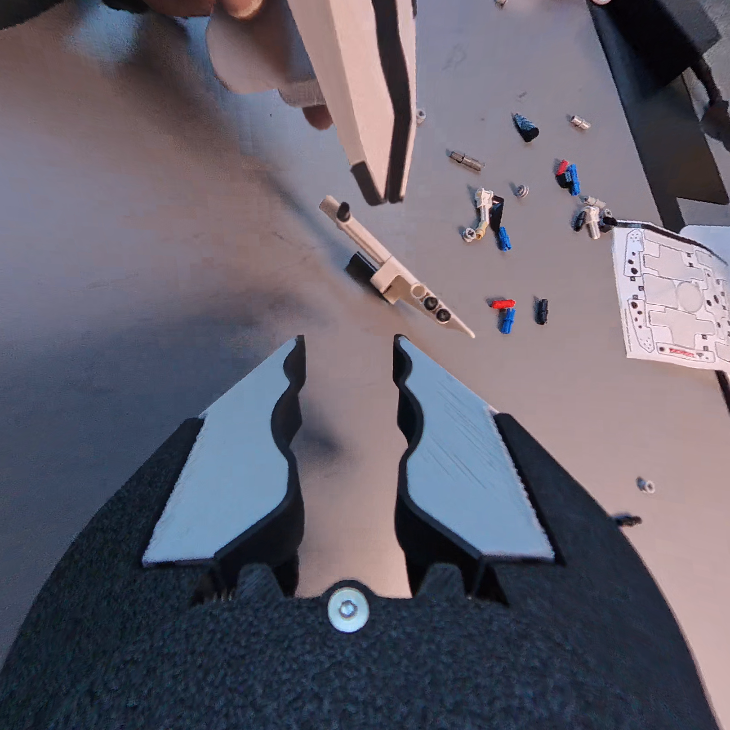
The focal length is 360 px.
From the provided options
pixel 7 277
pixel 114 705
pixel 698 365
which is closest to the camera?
pixel 114 705

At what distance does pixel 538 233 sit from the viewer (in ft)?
0.821

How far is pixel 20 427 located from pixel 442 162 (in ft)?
0.828

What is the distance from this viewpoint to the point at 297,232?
0.185 meters

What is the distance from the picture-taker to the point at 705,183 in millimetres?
352

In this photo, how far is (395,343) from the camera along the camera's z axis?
0.435 feet

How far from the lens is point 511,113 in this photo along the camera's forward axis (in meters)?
0.273

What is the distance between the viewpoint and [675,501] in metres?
0.233

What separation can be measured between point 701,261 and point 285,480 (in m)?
0.364

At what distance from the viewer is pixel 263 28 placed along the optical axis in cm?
11.8

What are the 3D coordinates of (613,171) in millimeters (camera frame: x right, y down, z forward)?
(198, -153, 302)

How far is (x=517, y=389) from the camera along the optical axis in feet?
0.690

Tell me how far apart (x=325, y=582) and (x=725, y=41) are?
3780 mm

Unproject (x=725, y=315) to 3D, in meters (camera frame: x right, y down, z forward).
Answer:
(0.273, -0.037, 0.286)

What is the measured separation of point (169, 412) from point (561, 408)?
0.209 m

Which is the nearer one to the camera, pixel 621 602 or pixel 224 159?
pixel 621 602

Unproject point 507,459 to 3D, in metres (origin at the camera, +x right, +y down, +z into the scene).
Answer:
(0.032, 0.022, 0.082)

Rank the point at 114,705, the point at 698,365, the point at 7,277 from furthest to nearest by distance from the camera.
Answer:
the point at 698,365 > the point at 7,277 > the point at 114,705

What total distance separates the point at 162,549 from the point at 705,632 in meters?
0.307

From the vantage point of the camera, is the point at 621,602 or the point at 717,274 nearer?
the point at 621,602

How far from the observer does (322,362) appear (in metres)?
0.172

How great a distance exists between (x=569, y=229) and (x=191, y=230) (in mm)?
247

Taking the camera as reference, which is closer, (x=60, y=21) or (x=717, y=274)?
(x=60, y=21)
